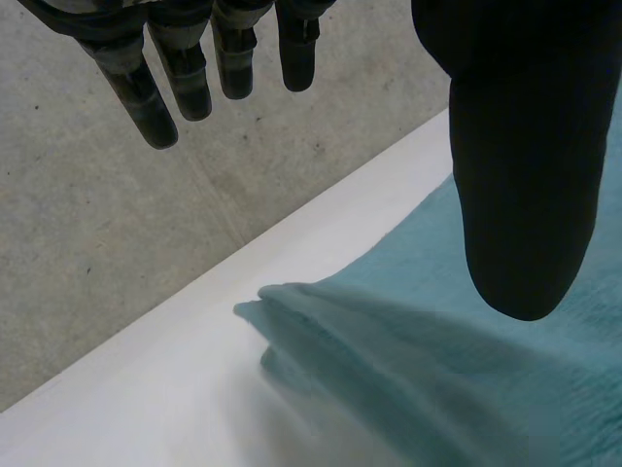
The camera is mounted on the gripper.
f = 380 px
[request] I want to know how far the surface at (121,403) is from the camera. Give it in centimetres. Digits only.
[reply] 35.4
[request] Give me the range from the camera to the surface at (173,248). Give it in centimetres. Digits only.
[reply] 59.3
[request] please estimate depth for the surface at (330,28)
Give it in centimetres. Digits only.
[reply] 69.0
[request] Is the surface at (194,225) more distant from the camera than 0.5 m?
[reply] Yes.
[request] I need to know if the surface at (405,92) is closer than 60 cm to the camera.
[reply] No.
